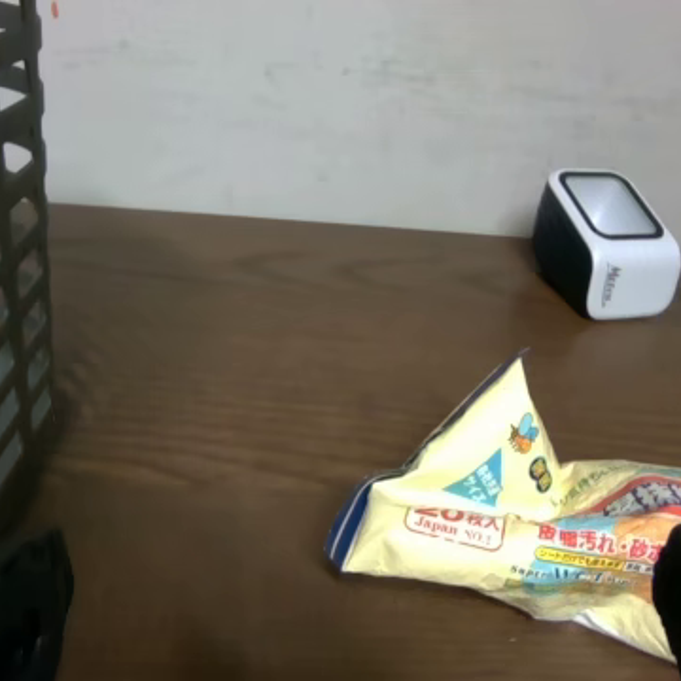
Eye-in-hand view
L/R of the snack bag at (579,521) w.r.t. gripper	right
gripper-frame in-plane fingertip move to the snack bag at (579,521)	right by 3.6 in / down by 4.1 in
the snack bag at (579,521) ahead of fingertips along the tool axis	4.8 in
